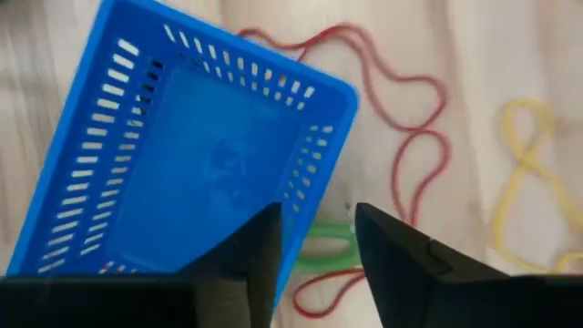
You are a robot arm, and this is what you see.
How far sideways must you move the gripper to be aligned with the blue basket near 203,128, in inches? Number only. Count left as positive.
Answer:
2.6
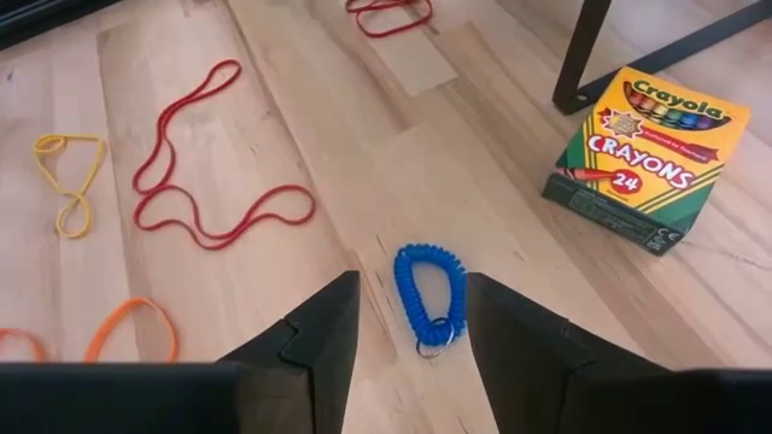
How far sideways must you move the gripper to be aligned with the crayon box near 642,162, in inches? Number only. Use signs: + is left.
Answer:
-5.1
